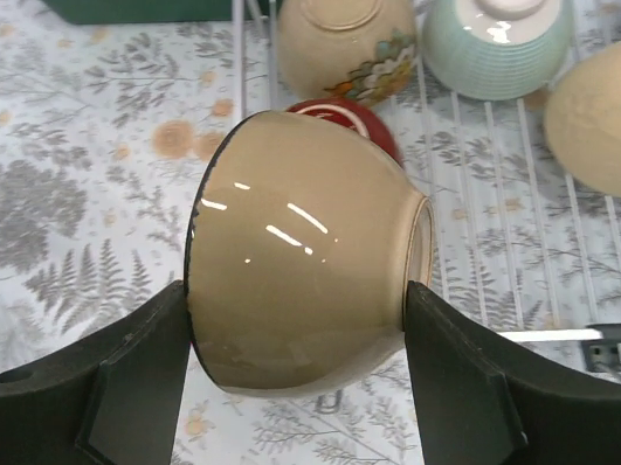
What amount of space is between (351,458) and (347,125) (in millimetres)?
243

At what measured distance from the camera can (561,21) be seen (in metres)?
0.314

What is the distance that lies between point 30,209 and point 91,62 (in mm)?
162

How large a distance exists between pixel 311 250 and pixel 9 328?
0.398m

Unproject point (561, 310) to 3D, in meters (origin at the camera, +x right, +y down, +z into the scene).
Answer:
(0.190, 0.059, 0.347)

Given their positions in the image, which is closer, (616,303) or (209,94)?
(616,303)

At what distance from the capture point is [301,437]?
1.153 feet

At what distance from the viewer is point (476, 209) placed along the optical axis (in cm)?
37.4

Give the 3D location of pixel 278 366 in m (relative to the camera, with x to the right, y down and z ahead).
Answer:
(-0.009, 0.040, 0.136)

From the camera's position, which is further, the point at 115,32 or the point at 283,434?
the point at 115,32

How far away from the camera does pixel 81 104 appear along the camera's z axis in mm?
456

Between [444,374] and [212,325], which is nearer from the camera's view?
[444,374]

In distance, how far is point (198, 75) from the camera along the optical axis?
44.3 cm

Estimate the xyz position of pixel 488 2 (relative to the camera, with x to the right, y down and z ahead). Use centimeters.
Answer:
(11.9, -15.3, 30.6)

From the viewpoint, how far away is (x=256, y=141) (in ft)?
0.474

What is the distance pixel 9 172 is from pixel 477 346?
1.623ft

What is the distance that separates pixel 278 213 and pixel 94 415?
7.3cm

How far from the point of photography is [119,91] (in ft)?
1.485

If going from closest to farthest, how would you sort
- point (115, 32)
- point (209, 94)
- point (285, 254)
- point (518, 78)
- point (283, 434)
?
1. point (285, 254)
2. point (518, 78)
3. point (283, 434)
4. point (209, 94)
5. point (115, 32)

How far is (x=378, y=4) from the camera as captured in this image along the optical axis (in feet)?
1.018

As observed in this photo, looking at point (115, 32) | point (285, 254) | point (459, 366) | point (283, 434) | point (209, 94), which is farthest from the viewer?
point (115, 32)

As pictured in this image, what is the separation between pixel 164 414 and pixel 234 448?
0.280 m

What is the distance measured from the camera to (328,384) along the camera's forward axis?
0.145 metres
